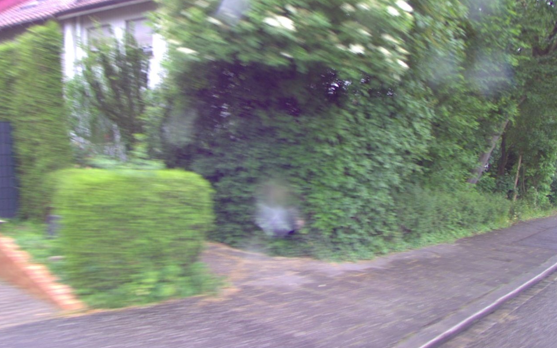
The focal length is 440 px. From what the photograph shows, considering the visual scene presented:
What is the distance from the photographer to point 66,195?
415cm

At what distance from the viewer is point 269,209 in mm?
7379

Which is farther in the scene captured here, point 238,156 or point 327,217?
point 238,156

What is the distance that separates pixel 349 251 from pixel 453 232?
4722mm

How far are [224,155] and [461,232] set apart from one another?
265 inches

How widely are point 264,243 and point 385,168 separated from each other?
7.72ft

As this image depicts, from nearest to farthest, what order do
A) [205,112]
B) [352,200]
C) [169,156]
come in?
[352,200]
[205,112]
[169,156]

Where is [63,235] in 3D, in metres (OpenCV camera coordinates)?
(-2.23, 0.62, 4.30)

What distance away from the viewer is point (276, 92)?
6.61 meters

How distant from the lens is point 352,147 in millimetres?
6862

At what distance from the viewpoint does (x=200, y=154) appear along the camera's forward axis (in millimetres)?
8233

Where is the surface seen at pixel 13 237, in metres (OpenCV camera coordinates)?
(-3.57, 0.83, 5.47)

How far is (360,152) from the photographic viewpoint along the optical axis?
719 cm

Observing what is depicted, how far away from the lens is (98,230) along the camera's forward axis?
13.7 feet

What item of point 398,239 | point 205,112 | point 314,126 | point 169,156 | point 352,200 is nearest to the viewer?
point 314,126

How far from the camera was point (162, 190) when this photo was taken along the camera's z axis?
469 centimetres

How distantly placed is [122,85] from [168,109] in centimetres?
150

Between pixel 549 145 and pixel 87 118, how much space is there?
741 inches

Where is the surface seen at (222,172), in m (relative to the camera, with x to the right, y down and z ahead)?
(-1.09, -0.04, 8.47)

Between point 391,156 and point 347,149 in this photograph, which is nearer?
point 347,149

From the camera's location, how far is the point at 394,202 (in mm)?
8407

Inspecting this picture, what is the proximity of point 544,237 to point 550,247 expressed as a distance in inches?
83.1

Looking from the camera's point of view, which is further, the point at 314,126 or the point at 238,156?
the point at 238,156
